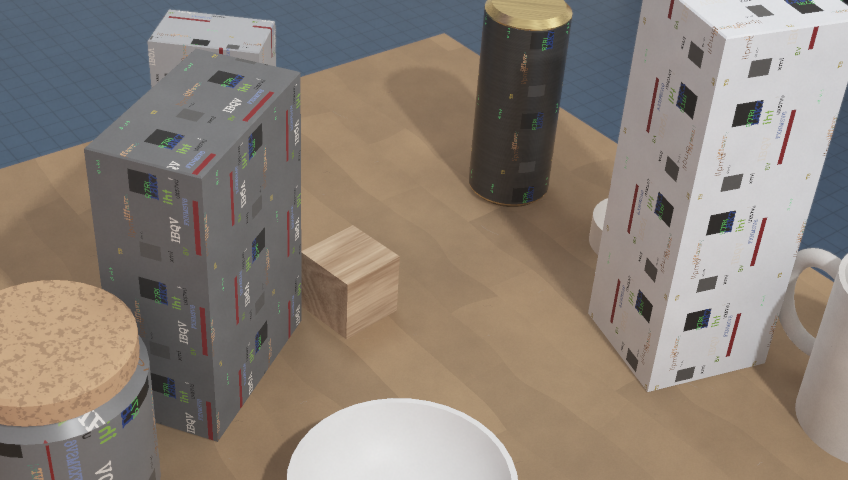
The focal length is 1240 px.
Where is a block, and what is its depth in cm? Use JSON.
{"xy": [349, 281], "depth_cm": 67.0}
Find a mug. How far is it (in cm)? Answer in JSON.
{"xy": [826, 354], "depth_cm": 62.3}
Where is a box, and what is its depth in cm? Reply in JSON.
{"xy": [204, 230], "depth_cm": 54.4}
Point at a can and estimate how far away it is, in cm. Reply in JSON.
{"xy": [518, 99], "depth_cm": 75.2}
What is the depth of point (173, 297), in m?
0.574
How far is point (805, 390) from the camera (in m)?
0.649
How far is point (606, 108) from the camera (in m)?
2.137
